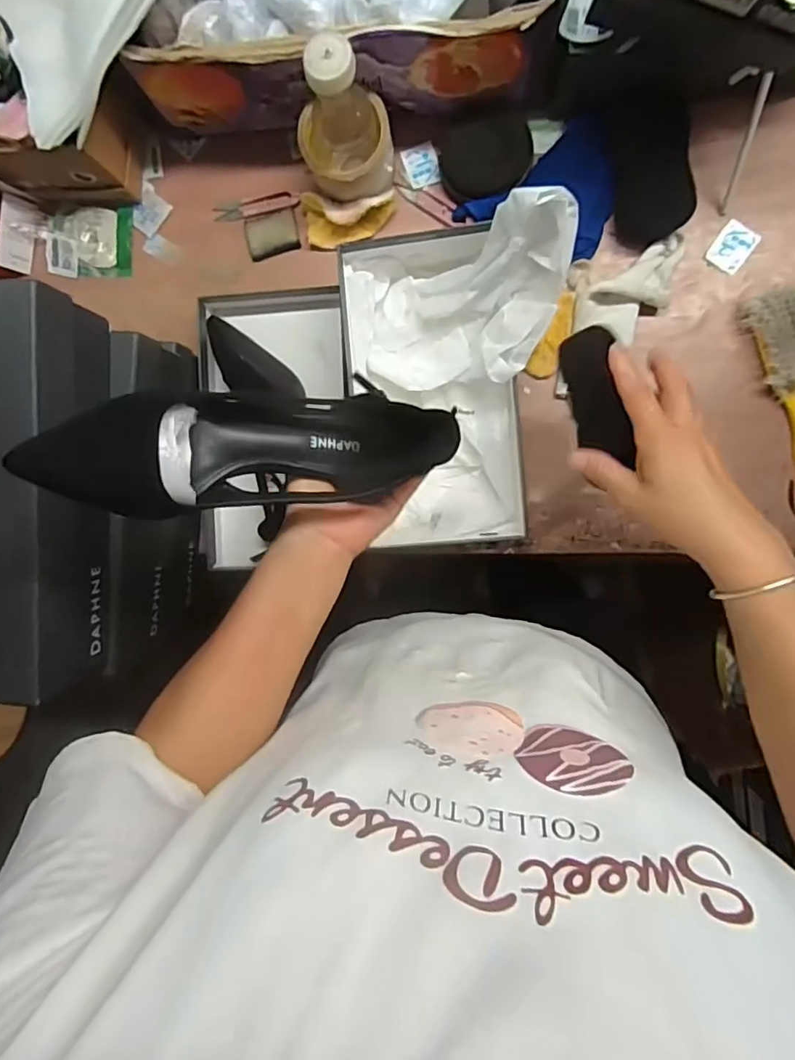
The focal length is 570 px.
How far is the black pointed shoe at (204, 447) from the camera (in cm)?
34.8
